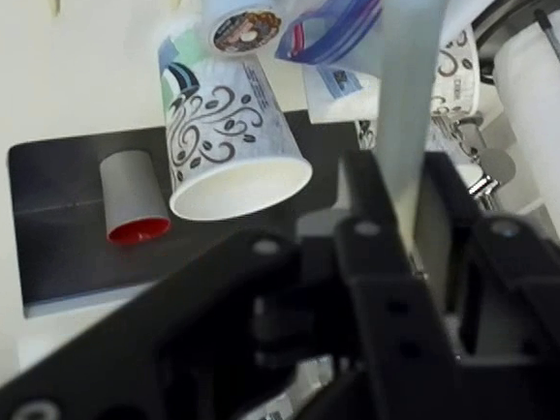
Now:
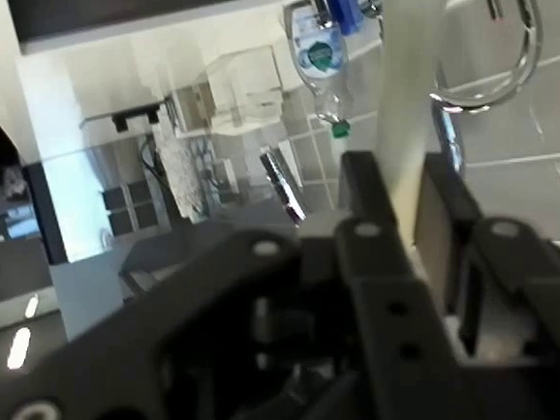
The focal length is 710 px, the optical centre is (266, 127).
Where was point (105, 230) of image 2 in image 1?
out of view
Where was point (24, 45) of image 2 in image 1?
[28, 309]
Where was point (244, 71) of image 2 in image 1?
hidden
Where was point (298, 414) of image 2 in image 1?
on the gripper
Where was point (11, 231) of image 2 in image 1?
out of view
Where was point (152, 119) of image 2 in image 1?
hidden
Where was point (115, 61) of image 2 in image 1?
hidden
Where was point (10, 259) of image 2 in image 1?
out of view
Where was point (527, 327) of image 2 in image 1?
on the gripper
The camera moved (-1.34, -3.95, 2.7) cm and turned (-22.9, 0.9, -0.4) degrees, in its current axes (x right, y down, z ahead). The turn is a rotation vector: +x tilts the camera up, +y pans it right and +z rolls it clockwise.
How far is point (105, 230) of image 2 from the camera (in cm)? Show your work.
Same point in image 1: out of view, so can't triangulate
Estimated depth ≈ 256.1 cm
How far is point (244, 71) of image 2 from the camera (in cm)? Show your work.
Same point in image 1: hidden, so can't triangulate
Estimated depth ≈ 154.3 cm
